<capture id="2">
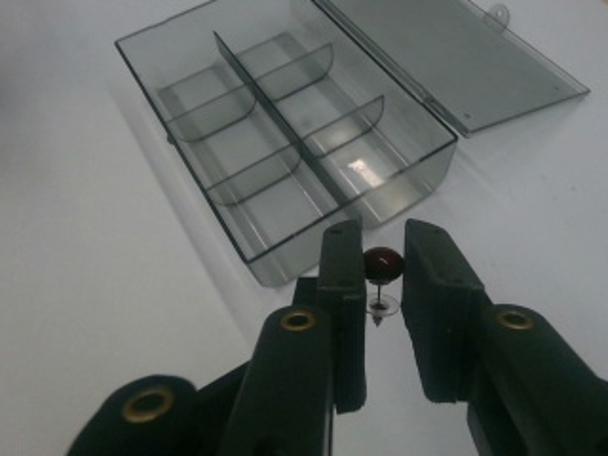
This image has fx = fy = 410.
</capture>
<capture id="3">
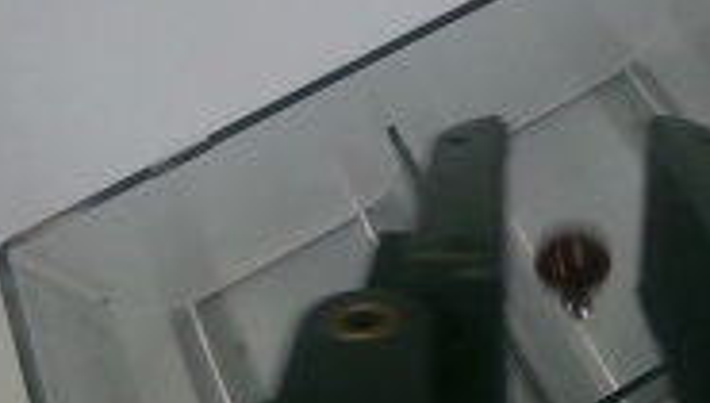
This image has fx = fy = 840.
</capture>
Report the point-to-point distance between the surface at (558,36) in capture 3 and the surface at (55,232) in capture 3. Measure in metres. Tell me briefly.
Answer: Best guess: 0.090 metres.
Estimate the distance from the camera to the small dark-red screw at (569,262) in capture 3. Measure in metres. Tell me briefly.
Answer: Depth: 0.152 metres.
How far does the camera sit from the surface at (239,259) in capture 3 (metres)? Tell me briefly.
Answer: Close to 0.168 metres.
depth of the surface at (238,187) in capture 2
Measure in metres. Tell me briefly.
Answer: Looks like 0.241 metres.
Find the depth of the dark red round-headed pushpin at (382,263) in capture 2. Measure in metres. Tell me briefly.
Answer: Its depth is about 0.088 metres.
